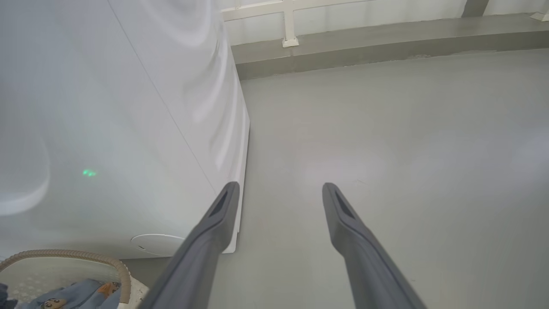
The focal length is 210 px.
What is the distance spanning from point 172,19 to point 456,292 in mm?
553

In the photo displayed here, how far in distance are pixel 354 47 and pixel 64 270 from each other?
1.02 meters

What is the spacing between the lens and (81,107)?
6.00 inches

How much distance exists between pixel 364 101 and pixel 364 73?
17.7 centimetres

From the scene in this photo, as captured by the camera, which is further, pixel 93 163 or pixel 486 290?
pixel 486 290

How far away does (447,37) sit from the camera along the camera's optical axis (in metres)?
0.76

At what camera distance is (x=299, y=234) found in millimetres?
411

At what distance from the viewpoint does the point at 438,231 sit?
37.2 centimetres

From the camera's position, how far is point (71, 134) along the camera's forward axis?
0.561 ft

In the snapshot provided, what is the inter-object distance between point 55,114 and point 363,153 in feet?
1.81

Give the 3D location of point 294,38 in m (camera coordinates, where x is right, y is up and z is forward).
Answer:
(0.089, 0.475, 0.849)

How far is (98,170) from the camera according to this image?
205mm

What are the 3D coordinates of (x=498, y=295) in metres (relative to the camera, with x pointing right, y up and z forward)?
(0.338, -0.210, 0.285)

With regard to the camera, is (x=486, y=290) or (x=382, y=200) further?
(x=382, y=200)

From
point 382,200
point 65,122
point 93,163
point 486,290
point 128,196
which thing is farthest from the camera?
point 382,200

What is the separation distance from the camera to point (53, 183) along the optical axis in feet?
0.72

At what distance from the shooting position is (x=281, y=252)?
1.293 ft

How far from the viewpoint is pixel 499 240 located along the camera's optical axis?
339 mm

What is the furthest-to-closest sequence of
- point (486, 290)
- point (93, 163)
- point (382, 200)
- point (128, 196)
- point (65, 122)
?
point (382, 200) → point (486, 290) → point (128, 196) → point (93, 163) → point (65, 122)

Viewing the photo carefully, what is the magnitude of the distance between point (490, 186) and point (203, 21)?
2.118 ft

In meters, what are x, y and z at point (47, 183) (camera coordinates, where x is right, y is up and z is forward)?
(-0.250, -0.032, 0.219)

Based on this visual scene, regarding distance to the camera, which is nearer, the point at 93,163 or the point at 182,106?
the point at 93,163

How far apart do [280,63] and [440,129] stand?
0.59 meters
